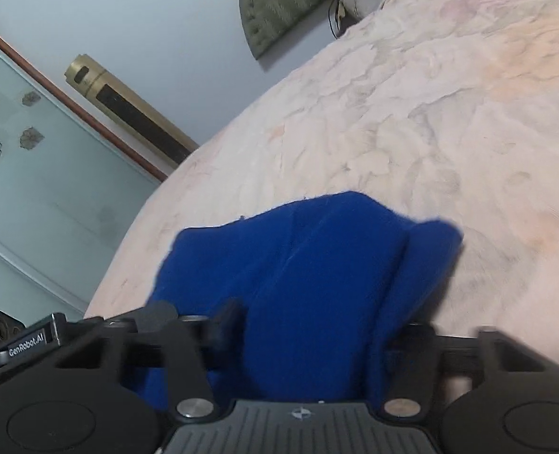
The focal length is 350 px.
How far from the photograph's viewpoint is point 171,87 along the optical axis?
1355mm

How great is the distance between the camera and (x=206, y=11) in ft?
3.736

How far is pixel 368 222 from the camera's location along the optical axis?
0.126m

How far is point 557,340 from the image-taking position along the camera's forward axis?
8.0cm

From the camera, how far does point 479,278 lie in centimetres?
11.7

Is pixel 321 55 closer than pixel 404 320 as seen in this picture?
No

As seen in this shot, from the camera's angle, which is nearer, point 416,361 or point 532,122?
point 416,361

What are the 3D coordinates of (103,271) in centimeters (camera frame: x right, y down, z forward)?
(-64.3, 16.2, 116.2)

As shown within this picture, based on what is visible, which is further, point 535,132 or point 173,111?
point 173,111

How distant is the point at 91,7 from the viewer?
110.2 cm

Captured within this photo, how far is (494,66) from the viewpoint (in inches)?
6.62

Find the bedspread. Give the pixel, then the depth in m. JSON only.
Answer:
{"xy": [493, 119], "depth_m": 0.149}

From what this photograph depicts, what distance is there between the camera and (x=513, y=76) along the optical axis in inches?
5.94

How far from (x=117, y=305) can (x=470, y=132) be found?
50.6 centimetres

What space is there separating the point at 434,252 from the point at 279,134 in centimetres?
29.0

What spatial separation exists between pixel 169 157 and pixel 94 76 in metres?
0.435

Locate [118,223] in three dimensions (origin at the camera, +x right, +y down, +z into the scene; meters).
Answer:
(-0.655, -0.012, 1.325)

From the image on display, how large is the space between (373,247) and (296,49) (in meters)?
1.302
